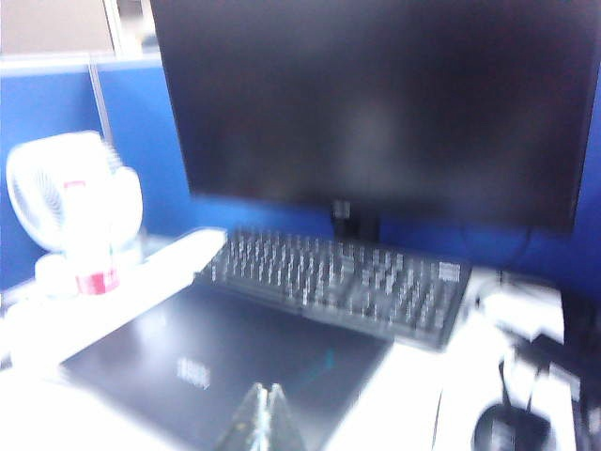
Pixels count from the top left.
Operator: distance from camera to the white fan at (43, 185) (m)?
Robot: 0.78 meters
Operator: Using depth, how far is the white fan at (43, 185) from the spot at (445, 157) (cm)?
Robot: 69 centimeters
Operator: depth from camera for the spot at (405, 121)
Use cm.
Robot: 57 centimeters
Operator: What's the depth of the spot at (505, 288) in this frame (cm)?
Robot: 67 centimeters
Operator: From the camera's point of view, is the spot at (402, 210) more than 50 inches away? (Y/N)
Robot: N
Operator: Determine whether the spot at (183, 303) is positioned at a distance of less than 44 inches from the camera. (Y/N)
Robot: Y
